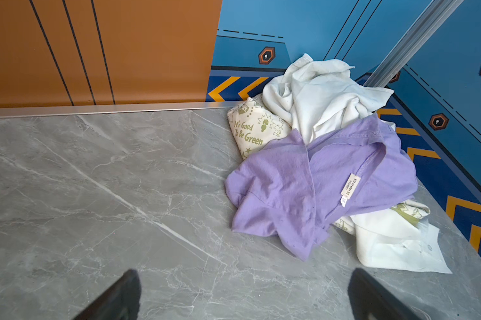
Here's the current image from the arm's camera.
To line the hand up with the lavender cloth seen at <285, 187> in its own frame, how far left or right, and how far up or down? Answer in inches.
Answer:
The in-plane displacement from the gripper axis to the lavender cloth seen at <285, 187> amounts to 2.8 inches to the right and 5.0 inches down.
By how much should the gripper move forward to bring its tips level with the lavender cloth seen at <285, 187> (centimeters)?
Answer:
Still 26.3 centimeters.
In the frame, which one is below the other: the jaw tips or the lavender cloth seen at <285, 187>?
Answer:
In the frame, the jaw tips are below the lavender cloth seen at <285, 187>.
